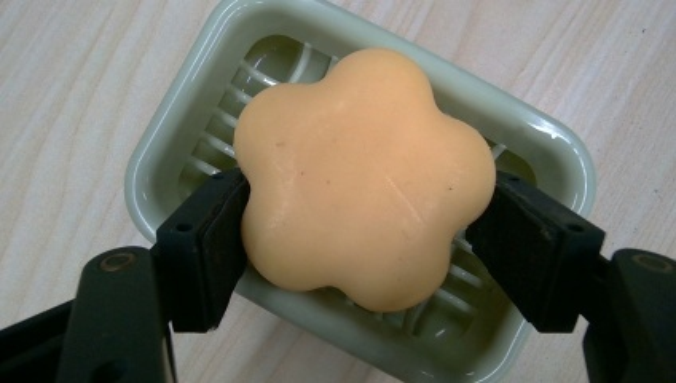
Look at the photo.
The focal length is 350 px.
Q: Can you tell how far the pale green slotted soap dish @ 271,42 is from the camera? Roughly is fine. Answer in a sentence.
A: It's about 12 cm away.
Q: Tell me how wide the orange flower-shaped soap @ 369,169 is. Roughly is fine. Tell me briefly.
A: Close to 6 cm.
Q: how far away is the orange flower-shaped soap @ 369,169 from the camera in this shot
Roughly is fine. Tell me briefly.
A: 8 cm.
